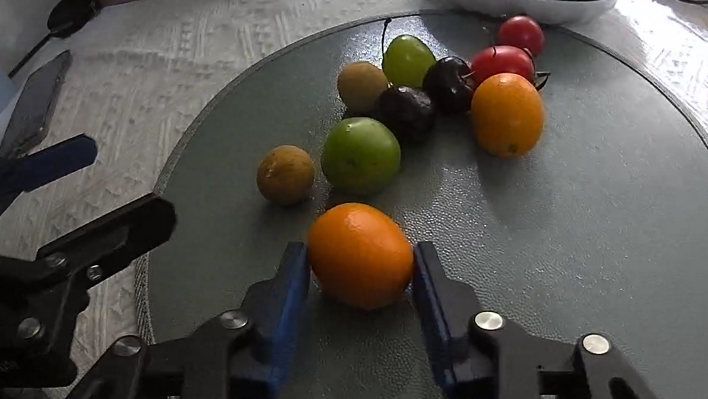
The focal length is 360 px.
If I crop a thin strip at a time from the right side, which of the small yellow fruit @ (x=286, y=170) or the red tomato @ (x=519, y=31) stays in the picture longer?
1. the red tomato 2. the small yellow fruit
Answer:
2
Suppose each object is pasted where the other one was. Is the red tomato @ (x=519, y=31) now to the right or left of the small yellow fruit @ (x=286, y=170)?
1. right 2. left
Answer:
2
